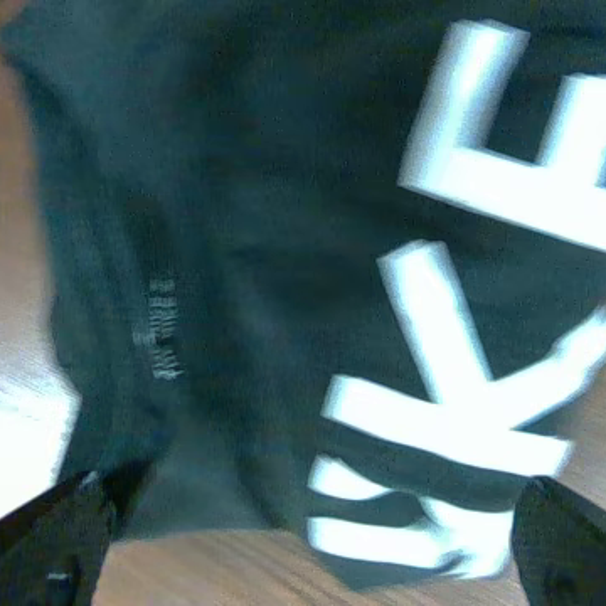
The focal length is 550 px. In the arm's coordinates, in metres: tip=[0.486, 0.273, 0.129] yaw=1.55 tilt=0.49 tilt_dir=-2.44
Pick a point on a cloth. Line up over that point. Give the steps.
Cloth: pixel (339, 322)
Spot straight below the gripper: (392, 403)
Offset right in the picture ≈ -0.016 m
Offset up in the picture ≈ 0.025 m
Picture right, in the arm's axes = (cos(yaw), sin(yaw)) = (cos(1.55), sin(1.55)) = (0.021, 1.000)
Picture up, in the arm's axes = (-sin(yaw), cos(yaw)) = (-1.000, 0.021)
Move = offset right × picture right + offset up × picture up = -0.016 × (0.021, 1.000) + 0.025 × (-1.000, 0.021) = (-0.025, -0.015) m
Target = tip + move = (0.486, 0.273) + (-0.025, -0.015) = (0.461, 0.258) m
Distance to move = √((-0.025)² + (-0.015)²) = 0.029 m
Lined up already (within 0.02 m)? 0.029 ≥ 0.02, so no
